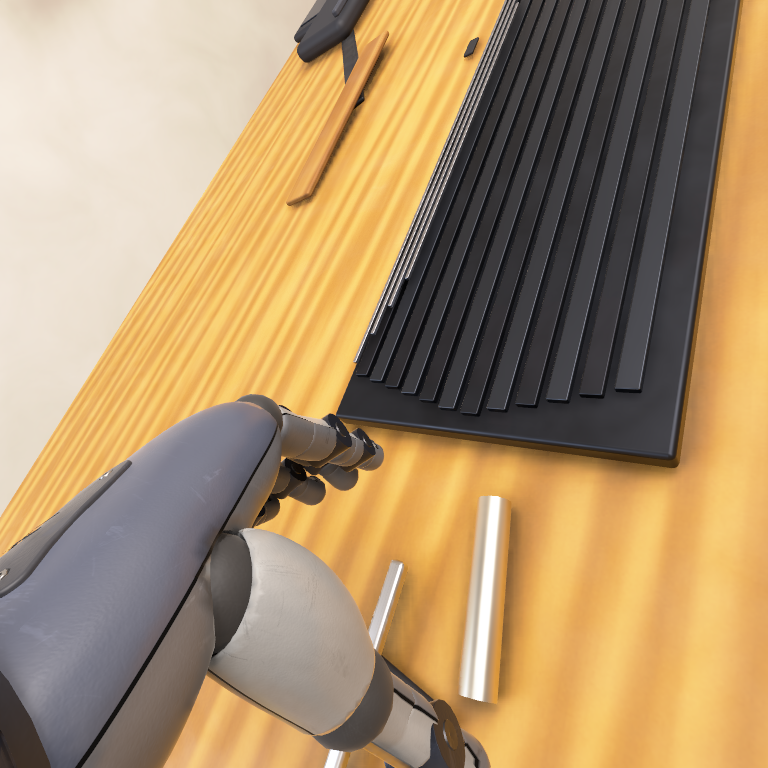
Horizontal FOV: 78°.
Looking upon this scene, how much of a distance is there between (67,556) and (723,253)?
0.312 m

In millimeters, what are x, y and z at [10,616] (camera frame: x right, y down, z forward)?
(-53, 33, 66)

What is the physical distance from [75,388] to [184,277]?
119.6 cm

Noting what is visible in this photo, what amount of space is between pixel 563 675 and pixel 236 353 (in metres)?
0.425

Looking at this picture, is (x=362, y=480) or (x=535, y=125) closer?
(x=362, y=480)

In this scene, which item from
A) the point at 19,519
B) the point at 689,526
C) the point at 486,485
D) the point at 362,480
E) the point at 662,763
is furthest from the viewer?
the point at 19,519

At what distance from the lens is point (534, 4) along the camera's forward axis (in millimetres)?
474

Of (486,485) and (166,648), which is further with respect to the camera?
(486,485)

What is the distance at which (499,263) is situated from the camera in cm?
32.3

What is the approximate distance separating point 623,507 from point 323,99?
2.573ft

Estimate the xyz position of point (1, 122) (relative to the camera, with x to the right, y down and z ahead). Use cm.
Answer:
(-118.9, -81.3, 146.3)

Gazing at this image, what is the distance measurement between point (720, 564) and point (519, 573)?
85 millimetres

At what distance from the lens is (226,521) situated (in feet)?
0.314

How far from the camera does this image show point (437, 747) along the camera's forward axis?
0.393 ft

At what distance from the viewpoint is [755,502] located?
19.5 centimetres

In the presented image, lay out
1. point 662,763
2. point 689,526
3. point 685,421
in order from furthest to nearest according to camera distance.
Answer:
point 685,421 > point 689,526 > point 662,763

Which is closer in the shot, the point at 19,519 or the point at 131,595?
the point at 131,595

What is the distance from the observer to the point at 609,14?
39.1cm

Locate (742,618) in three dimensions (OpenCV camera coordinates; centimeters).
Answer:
(13.8, 9.0, 18.1)

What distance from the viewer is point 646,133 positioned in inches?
11.95

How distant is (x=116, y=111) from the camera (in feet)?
5.601

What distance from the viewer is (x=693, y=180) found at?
27.1cm

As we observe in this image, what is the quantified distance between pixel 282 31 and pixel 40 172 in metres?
1.367
